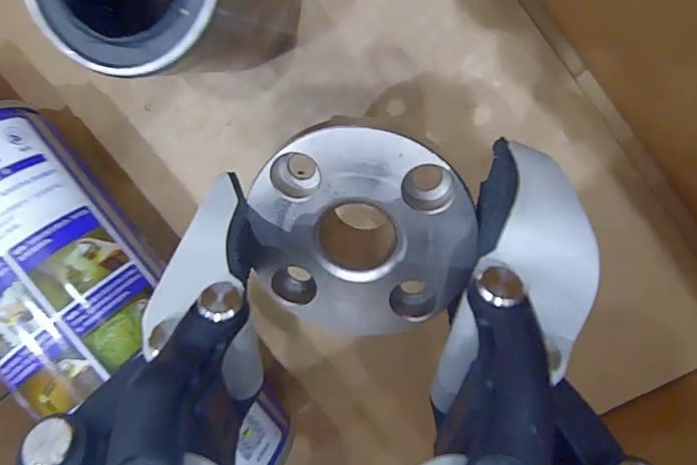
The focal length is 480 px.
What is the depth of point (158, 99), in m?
0.187
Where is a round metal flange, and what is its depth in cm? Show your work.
Location: (333, 230)
Edge pixels: (260, 242), (475, 212)
Size in pixels = sqrt((475 - 260)^2 + (242 - 212)^2) = 217 px
Real size: about 4.9 cm
Depth = focal length * real size / size in pixels = 480 * 4.9 / 217 = 10.8 cm
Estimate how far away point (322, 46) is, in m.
0.169
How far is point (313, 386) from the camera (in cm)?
20.0
